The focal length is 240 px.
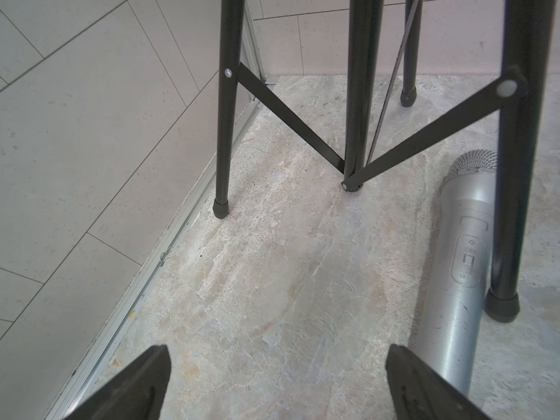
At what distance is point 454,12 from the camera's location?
0.310 meters

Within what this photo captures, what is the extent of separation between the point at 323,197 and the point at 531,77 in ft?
0.610

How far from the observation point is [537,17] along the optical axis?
85 millimetres

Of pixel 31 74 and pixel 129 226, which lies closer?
pixel 31 74

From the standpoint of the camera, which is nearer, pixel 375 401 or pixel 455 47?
pixel 375 401

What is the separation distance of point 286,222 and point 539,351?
215mm

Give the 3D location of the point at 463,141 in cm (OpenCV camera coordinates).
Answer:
(20.7, -7.2, 26.7)

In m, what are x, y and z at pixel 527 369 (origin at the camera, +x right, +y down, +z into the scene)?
(0.168, 0.101, 0.156)

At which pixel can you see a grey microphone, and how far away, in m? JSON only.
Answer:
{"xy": [461, 254], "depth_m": 0.171}

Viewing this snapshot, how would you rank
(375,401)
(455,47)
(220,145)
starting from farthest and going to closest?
1. (455,47)
2. (220,145)
3. (375,401)

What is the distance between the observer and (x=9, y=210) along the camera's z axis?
0.672 ft

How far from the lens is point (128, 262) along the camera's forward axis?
307mm

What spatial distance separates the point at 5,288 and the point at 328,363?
289 mm

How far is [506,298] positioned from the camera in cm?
15.8

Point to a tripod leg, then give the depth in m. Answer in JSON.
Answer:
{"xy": [508, 218], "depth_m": 0.126}

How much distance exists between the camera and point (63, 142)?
23.6 centimetres

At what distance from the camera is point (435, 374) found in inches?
2.82

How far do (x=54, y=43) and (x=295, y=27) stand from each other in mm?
321

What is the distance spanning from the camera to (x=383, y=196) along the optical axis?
251mm
